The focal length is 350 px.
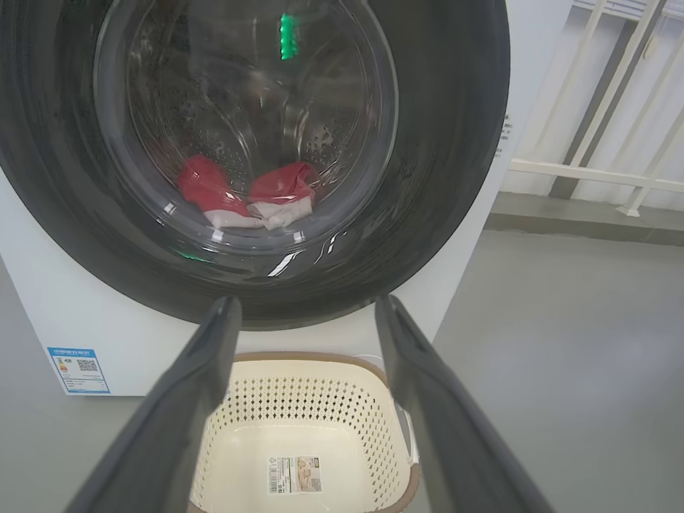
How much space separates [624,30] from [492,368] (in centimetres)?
118.3

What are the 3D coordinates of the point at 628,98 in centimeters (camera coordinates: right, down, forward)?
(97.9, -54.1, 122.8)

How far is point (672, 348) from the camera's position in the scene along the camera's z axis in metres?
0.909

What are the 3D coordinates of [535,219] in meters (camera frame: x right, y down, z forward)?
(0.697, -0.137, 1.322)

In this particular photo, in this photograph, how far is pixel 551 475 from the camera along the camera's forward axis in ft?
1.933

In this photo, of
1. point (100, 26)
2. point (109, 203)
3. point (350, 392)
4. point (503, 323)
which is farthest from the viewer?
point (503, 323)

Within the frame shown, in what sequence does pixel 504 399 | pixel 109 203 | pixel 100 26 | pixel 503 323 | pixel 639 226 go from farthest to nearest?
pixel 639 226 > pixel 503 323 > pixel 504 399 > pixel 109 203 > pixel 100 26

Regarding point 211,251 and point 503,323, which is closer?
point 211,251

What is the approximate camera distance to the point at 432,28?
0.969 feet

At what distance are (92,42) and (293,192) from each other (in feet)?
0.916

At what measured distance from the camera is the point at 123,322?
0.466m

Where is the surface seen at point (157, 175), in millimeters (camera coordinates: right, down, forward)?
(-238, -105, 425)

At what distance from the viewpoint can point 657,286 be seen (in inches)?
45.21

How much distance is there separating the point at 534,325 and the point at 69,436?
99.6cm

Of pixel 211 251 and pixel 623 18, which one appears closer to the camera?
pixel 211 251

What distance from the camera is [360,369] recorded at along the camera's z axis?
1.786 feet

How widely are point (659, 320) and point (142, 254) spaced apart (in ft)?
4.151

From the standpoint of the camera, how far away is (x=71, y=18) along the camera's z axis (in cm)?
26.1

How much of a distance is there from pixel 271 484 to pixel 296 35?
585 millimetres

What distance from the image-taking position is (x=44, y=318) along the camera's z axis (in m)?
0.443

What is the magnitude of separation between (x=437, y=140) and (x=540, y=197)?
4.384 feet

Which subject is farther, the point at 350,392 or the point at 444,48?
the point at 350,392

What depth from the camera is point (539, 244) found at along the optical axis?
128.4 centimetres
